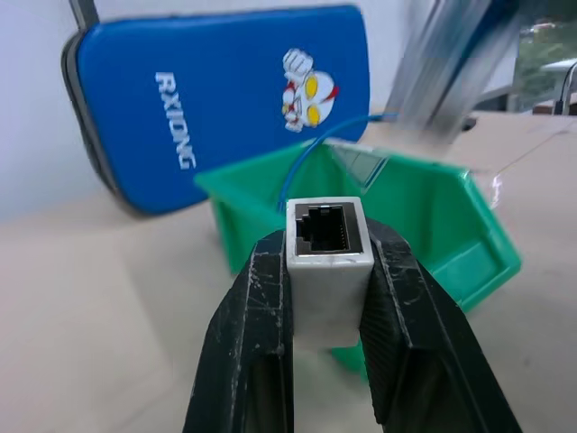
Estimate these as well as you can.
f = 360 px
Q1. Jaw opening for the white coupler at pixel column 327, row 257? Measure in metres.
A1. 0.017m.

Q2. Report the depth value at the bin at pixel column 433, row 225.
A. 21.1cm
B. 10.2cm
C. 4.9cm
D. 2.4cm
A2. A

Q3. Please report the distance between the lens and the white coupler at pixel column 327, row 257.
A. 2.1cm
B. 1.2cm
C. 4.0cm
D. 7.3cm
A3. D

